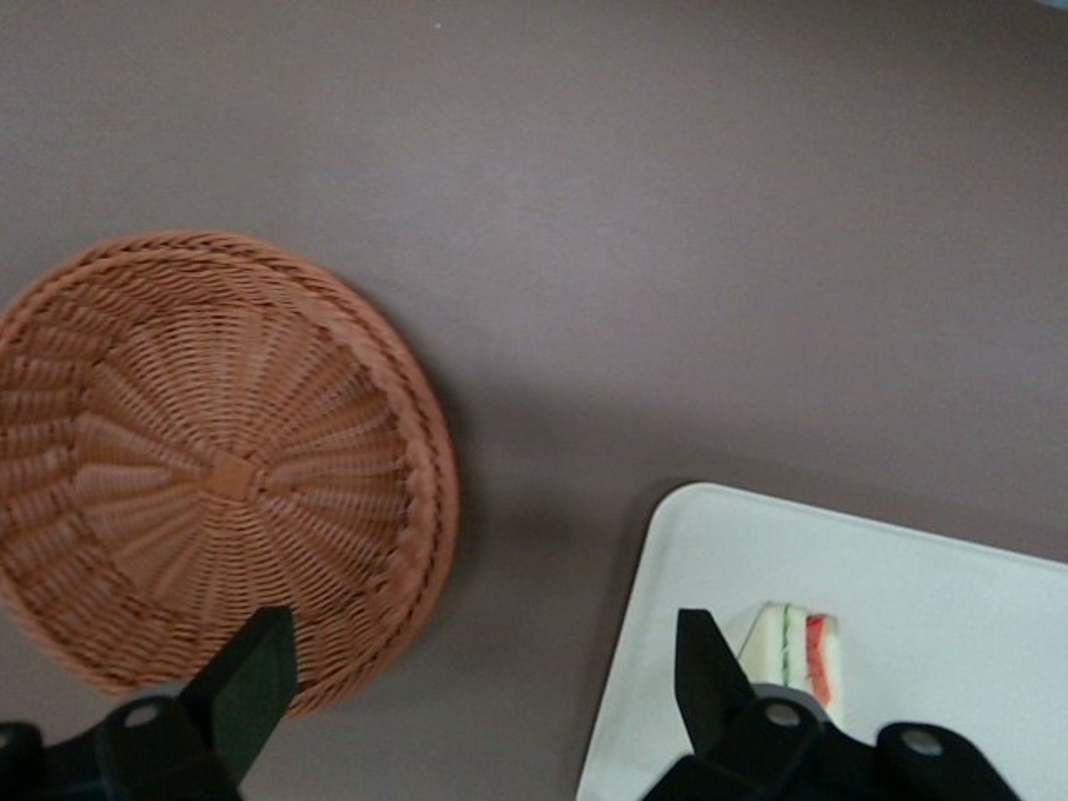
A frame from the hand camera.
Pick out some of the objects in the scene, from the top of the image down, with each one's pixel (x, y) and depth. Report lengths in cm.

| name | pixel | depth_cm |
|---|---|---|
| brown wicker basket | [201, 431] | 40.3 |
| white tray | [968, 639] | 42.8 |

